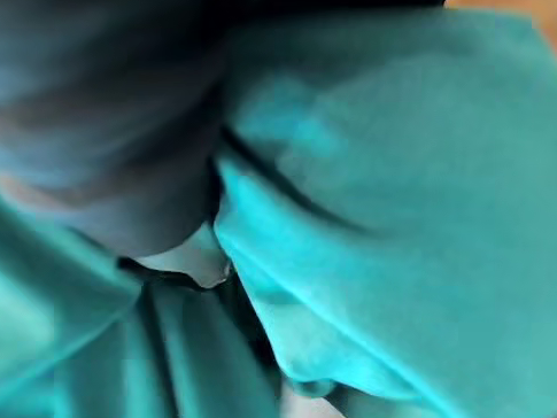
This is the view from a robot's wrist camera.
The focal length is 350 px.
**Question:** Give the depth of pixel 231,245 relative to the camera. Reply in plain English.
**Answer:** From the lens, pixel 231,245 is about 7.4 centimeters away.

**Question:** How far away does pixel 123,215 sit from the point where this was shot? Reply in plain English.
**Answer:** The z-distance from the camera to pixel 123,215 is 6.6 centimeters.

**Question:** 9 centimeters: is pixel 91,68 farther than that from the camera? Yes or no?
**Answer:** no

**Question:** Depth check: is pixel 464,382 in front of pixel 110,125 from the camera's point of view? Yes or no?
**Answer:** no

